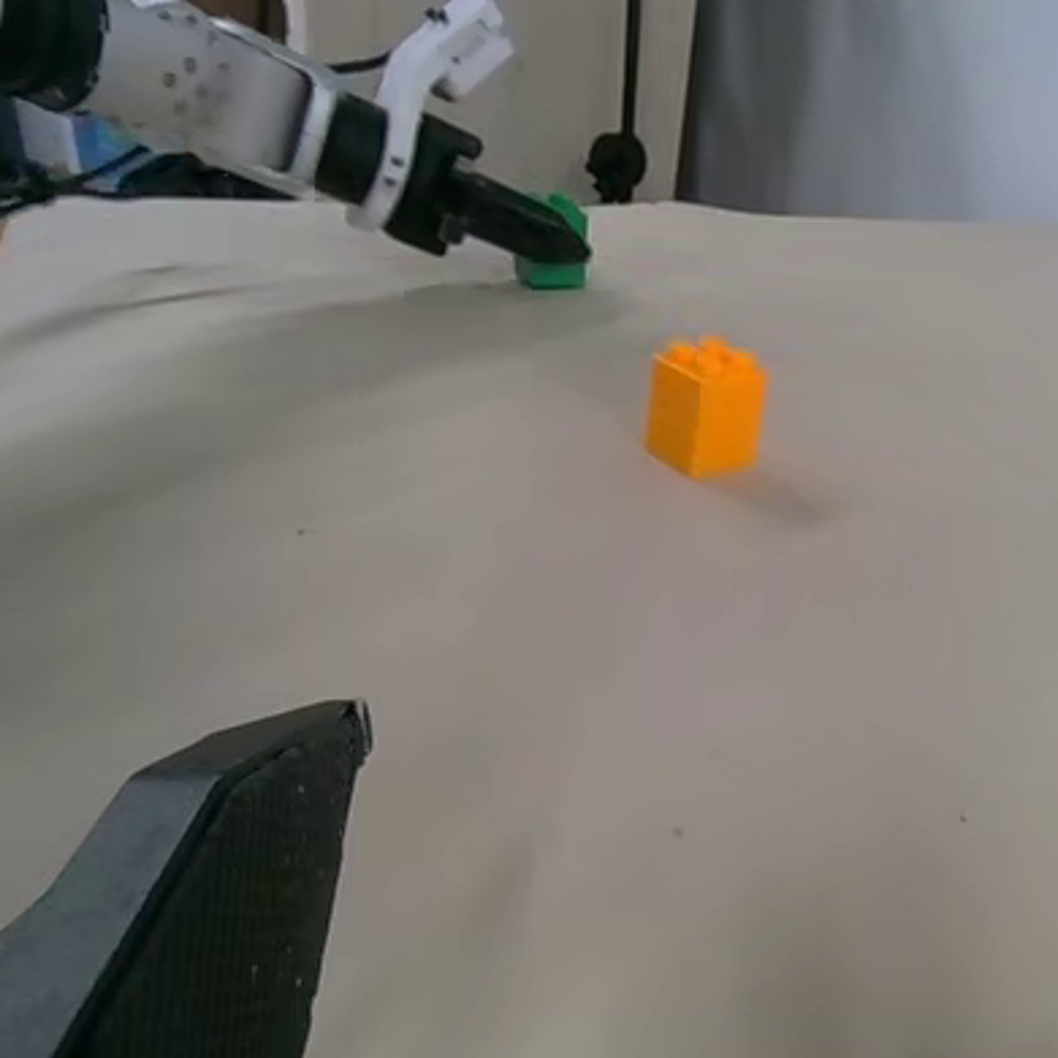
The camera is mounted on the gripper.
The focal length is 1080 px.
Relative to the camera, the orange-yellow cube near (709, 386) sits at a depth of 38 centimetres.
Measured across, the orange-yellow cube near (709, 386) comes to 4 centimetres.
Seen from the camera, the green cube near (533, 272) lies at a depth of 56 centimetres.
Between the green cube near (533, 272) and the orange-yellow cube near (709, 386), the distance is 22 centimetres.
